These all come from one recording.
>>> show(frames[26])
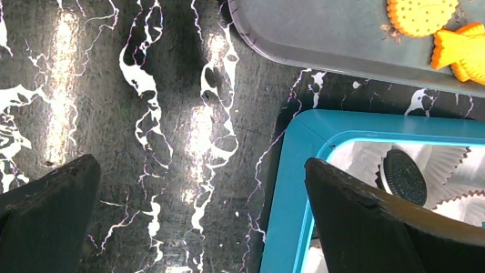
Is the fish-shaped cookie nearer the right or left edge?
right
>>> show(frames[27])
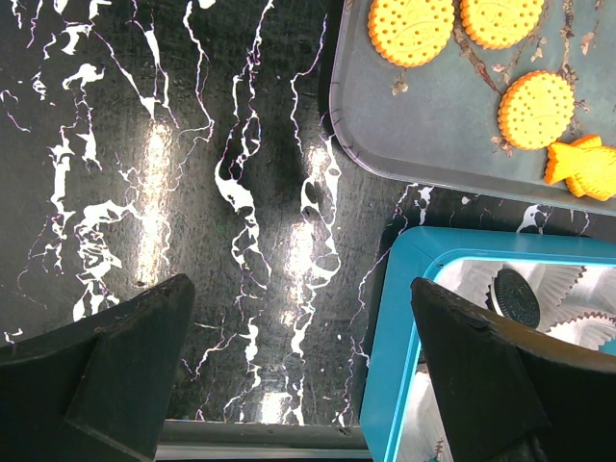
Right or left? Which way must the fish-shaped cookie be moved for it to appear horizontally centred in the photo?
left
